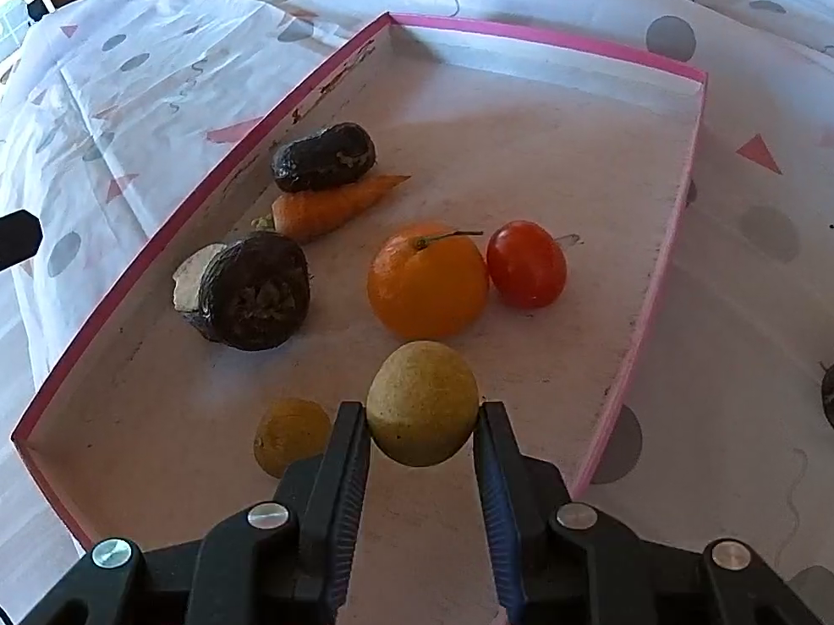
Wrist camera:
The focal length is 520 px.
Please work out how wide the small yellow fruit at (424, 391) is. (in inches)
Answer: It measures about 1.0 in.
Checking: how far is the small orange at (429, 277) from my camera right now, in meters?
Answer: 0.163 m or so.
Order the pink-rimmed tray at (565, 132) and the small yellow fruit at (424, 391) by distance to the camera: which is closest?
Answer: The small yellow fruit, by the look of it.
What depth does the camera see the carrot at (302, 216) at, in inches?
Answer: Maybe 8.2 in.
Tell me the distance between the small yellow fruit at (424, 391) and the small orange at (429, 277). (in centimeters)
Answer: My estimate is 6.0 cm.
